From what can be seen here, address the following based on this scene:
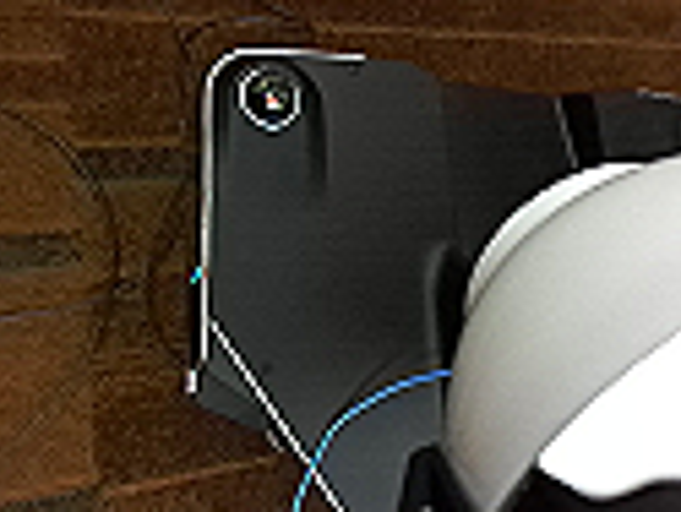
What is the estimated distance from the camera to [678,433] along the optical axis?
12.9 cm

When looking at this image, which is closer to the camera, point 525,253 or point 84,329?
point 525,253

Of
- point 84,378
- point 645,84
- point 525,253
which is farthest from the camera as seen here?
point 645,84

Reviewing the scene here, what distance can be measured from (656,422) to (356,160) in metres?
0.354

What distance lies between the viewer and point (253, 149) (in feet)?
1.414

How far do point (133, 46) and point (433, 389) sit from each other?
61.0 centimetres

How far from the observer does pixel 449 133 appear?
0.513 m

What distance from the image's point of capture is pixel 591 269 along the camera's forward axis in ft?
0.351

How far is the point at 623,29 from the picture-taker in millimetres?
899

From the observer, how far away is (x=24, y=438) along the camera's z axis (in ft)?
2.091

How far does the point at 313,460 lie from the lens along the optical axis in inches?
15.30

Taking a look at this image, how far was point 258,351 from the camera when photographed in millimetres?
399

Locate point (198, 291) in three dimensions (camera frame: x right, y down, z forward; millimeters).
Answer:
(-113, 28, 407)

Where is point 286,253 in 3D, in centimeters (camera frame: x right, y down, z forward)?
(-4.5, -0.2, 41.9)

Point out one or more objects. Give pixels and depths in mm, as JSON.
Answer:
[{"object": "white rounded bowl", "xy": [645, 329], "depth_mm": 88}]

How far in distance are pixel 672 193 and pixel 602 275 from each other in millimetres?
29

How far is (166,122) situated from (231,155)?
0.328 m

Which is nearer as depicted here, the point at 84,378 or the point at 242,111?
the point at 242,111
